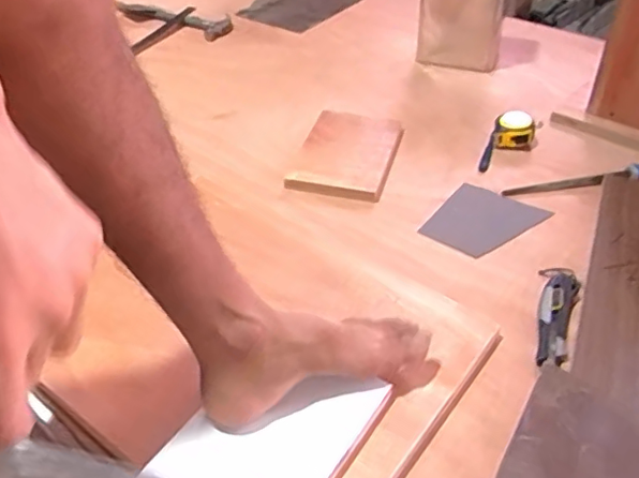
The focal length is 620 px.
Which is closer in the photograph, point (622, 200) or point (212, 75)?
point (622, 200)

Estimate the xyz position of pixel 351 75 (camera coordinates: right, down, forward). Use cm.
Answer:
(6.0, -31.2, 117.6)

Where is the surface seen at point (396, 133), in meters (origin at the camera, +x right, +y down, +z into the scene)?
(0.126, -0.174, 1.016)

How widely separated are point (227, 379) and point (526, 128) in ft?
2.150

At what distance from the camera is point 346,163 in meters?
0.950

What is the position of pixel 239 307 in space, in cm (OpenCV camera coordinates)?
(-7.0, 5.9, 54.1)

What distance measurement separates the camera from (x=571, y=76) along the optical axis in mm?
1148

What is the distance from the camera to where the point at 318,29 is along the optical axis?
4.421 feet

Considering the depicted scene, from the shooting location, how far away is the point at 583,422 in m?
0.583

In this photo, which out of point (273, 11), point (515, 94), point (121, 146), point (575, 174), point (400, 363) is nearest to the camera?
point (121, 146)

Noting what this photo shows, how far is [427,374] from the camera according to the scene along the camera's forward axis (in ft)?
2.121

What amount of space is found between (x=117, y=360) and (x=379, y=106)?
25.08 inches

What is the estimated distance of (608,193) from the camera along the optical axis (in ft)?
2.860

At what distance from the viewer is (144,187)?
1.524 feet

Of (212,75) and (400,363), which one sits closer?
(400,363)

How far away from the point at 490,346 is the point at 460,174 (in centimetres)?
34.0

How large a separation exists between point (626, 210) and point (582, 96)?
1.046 ft

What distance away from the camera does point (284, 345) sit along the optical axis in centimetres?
55.8

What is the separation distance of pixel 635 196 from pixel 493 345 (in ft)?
1.162

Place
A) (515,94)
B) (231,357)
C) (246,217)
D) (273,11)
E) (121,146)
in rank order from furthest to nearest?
(273,11) → (515,94) → (246,217) → (231,357) → (121,146)

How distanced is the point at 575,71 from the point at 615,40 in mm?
260

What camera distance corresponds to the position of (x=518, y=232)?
0.845 metres

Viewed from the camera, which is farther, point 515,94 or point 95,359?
point 515,94
